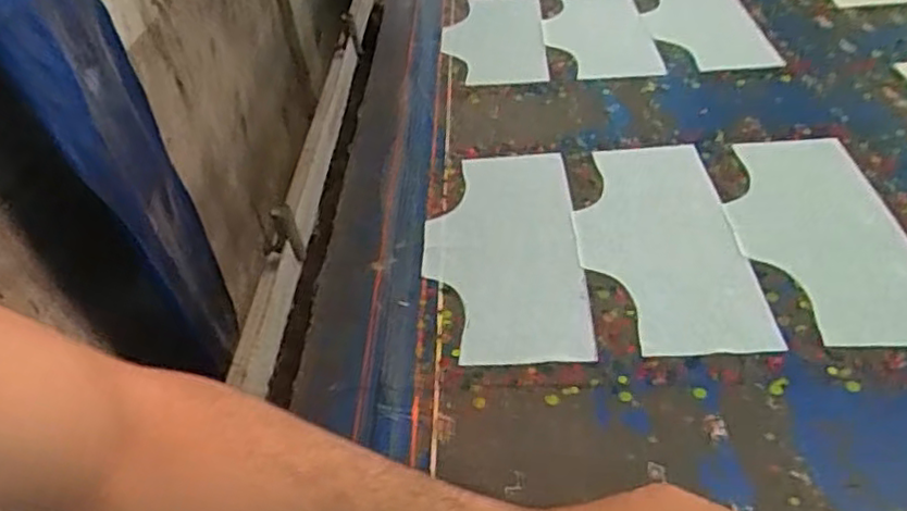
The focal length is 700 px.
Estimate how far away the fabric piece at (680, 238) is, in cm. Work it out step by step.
Opposite edges: (613, 151), (707, 354)
Real size ≈ 22.4 cm
Apparent size = √((707 - 613)² + (354 - 151)²) = 224 px
Distance = focal length × real size / apparent size = 700 × 22.4 / 224 = 70.0 cm
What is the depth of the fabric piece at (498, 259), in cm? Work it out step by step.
Opposite edges: (509, 157), (509, 364)
Real size ≈ 20.8 cm
Apparent size = 364 - 157 = 207 px
Distance = focal length × real size / apparent size = 700 × 20.8 / 207 = 70.3 cm
